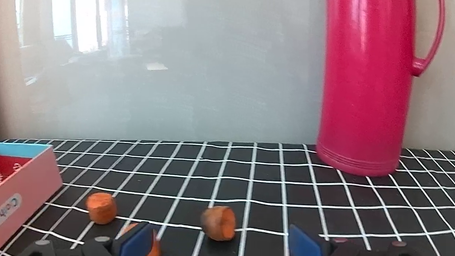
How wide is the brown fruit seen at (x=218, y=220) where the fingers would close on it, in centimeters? 3
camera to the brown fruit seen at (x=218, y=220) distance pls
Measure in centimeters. 22
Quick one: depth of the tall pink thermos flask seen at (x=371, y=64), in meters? 0.28
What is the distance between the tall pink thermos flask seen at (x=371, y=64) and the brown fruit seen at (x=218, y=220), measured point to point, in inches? 10
